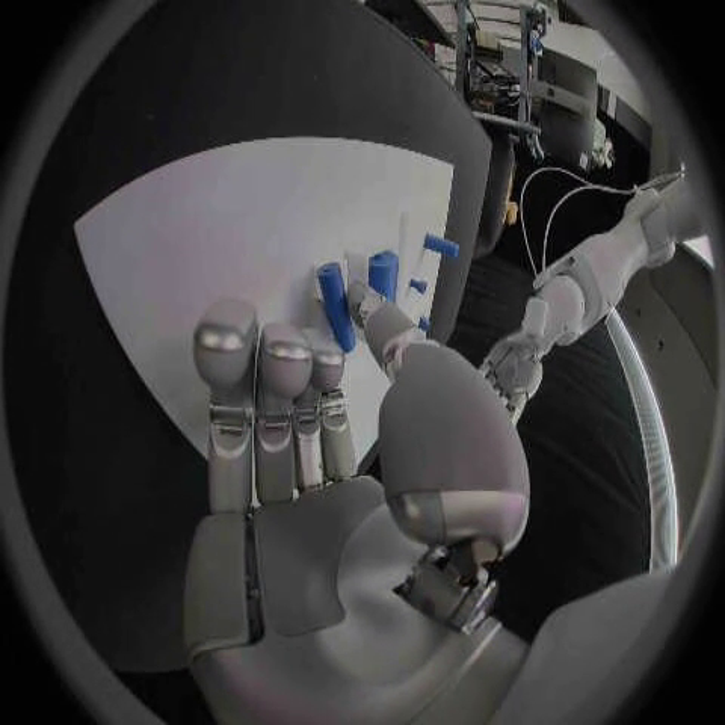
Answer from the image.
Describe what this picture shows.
A grey robotic hand reaches toward several blue cylindrical pieces on a white surface, with another robotic arm at the right and equipment in the background.
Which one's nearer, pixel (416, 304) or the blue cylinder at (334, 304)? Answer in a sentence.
Between the blue cylinder at (334, 304) and pixel (416, 304), the nearer to the camera turns out to be the blue cylinder at (334, 304).
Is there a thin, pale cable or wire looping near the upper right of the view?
Yes, there is
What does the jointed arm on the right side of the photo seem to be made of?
Metal or hard plastic
